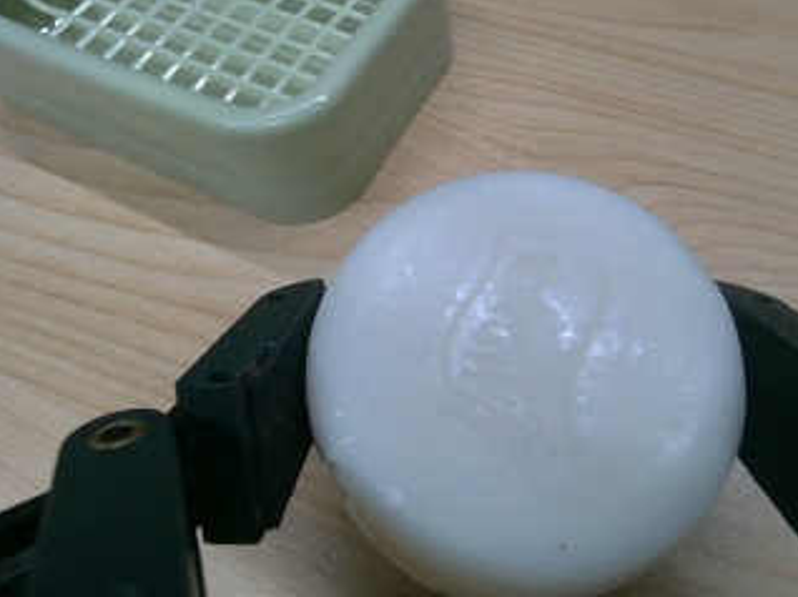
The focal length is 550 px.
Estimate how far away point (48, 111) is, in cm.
14.7
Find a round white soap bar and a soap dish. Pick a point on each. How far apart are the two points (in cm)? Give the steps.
Round white soap bar: at (528, 367), depth ≈ 7.2 cm
Soap dish: at (254, 91), depth ≈ 14.0 cm
Difference in the image plane ≈ 8.8 cm
Depth difference = 14.0 - 7.2 = 6.8 cm
Straight-line distance = √(difference in the image plane² + depth difference²) = √(8.8² + 6.8²) = 11.1 cm
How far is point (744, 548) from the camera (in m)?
0.108
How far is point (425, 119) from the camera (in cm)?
15.6
